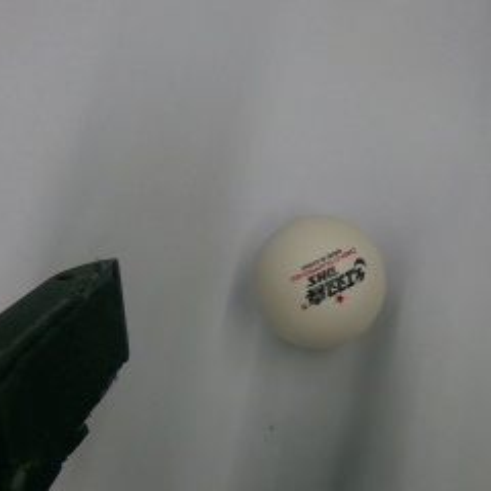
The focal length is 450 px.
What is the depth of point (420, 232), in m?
0.16
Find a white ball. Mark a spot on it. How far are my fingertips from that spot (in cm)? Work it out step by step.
Where the fingertips would meet: pixel (340, 275), depth: about 11.4 cm
White ball: pixel (320, 281), depth: about 11.9 cm
Forward = object depth - fingertip depth = 11.9 - 11.4 = 0.5 cm
Right of the fingertips: about -0.5 cm
Down from the fingertips: about 0.2 cm
Straight-line distance = sqrt(forward^2 + right^2 + down^2) = sqrt(0.5^2 + (-0.5)^2 + 0.2^2) = 0.7 cm
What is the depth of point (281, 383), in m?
0.15
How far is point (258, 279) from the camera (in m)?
0.13
